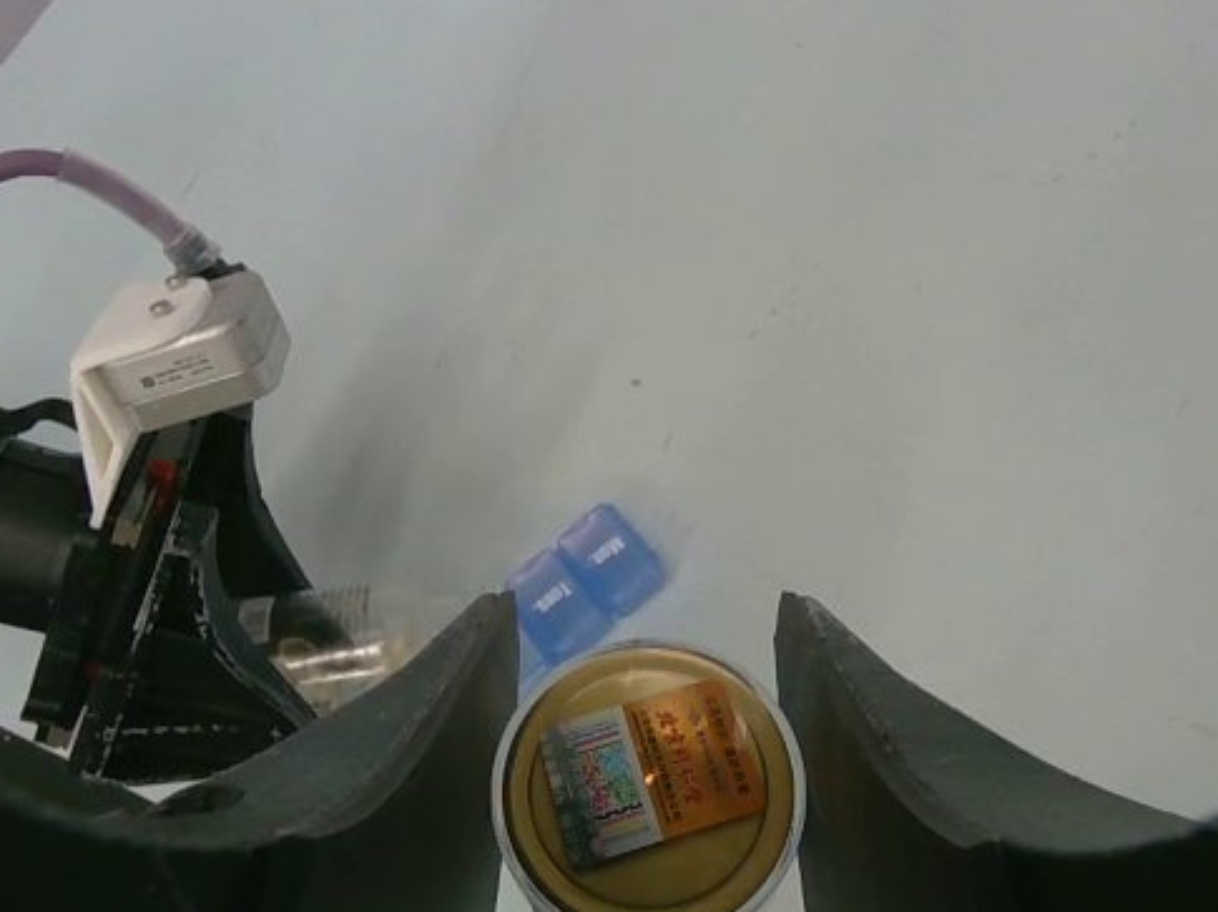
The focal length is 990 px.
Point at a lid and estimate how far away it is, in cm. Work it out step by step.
Pixel: (649, 800)
Opposite edges: (506, 791), (794, 791)
Size in the image = 794 - 506 = 288 px
Real size ≈ 3.4 cm
Depth = focal length × real size / size in the image = 990 × 3.4 / 288 = 11.7 cm
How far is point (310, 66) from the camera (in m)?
0.61
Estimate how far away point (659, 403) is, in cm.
44.1
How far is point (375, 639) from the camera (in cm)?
36.7
